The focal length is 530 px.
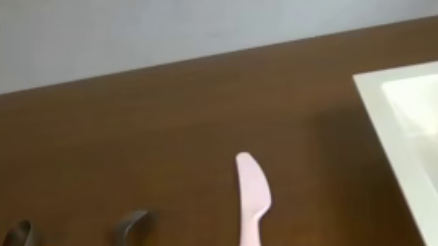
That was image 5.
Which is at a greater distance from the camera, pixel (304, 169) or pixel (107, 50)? Pixel (107, 50).
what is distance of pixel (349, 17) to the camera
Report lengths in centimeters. 59.8 cm.
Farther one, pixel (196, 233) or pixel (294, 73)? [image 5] Pixel (294, 73).
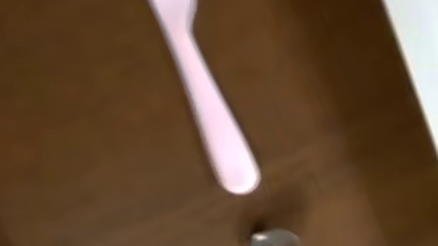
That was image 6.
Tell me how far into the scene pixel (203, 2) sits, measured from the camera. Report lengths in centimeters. 28.5 cm.
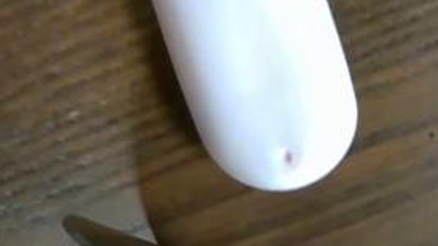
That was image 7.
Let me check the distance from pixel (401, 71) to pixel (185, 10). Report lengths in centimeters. 3.1 cm.
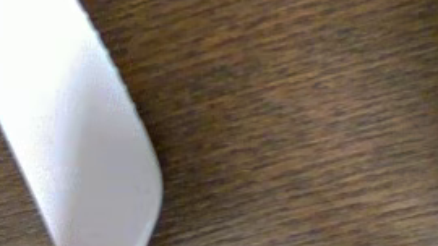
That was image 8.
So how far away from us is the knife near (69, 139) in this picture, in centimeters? 9.1 cm.
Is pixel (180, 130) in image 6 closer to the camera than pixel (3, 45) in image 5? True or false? True.
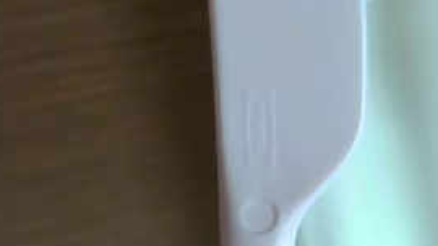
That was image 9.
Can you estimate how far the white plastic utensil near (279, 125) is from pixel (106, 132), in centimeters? 13.9 cm.
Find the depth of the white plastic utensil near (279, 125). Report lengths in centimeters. 8.0 cm.
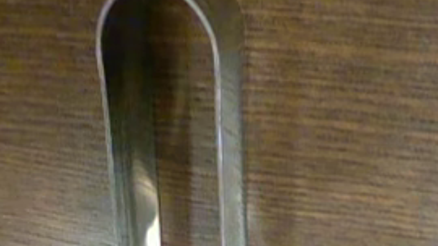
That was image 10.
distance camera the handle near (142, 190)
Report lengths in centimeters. 12.0 cm.
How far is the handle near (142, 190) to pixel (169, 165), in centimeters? 0.9 cm.
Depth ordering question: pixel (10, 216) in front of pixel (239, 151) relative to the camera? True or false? False.
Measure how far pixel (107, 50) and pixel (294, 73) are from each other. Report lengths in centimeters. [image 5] 22.1 cm.
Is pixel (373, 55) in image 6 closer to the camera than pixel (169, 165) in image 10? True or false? False.
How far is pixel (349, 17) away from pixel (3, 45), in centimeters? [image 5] 39.0 cm.
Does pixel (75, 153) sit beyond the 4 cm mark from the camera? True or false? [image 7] True.
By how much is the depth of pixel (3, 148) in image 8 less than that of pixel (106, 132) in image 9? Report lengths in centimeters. 11.5 cm.
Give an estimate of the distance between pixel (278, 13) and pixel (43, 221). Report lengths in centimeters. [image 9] 16.1 cm.
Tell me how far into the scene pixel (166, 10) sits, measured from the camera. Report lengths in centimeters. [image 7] 7.1 cm.
